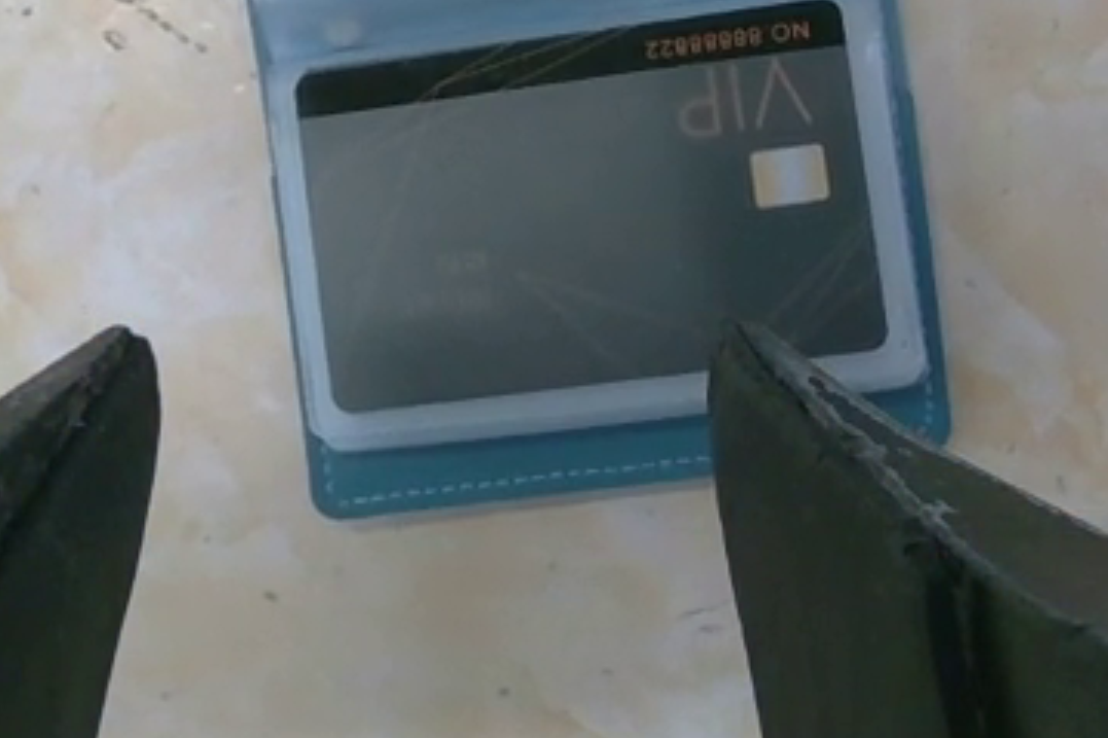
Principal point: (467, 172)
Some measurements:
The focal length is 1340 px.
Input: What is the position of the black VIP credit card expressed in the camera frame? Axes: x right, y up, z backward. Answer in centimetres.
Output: (1.8, -0.3, -20.4)
